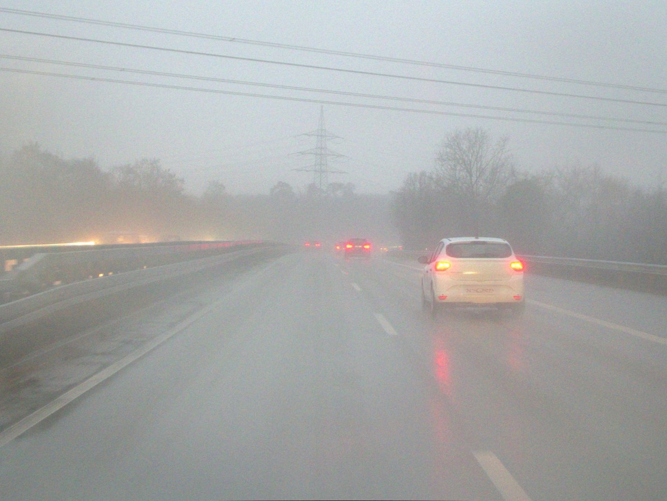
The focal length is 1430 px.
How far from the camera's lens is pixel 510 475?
920 centimetres

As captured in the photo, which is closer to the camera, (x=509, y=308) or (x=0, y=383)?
(x=0, y=383)

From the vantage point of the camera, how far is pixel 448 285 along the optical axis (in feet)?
82.7

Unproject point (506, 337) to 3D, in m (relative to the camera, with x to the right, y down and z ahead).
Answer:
(3.04, 1.52, 25.10)

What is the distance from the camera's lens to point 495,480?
9.15 meters

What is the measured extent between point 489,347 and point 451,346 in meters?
0.67

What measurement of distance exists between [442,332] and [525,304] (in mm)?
1541

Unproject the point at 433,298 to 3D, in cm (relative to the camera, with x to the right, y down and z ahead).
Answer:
(176, 84, 2514)

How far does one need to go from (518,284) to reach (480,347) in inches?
50.5

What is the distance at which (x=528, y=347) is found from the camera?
2511 centimetres

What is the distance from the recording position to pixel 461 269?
995 inches

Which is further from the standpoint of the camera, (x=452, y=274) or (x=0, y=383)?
(x=452, y=274)

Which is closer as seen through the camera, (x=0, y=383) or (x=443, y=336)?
(x=0, y=383)

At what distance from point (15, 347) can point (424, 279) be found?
33.9ft

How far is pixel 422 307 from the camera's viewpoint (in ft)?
82.7

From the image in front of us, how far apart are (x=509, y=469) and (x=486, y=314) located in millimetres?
15753

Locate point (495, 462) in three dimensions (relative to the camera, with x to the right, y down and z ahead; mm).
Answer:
(1099, 1427, 9693)

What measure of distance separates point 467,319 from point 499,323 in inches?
22.1

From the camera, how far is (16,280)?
2132 centimetres

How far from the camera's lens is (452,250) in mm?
25341

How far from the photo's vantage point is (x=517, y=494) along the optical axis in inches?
339
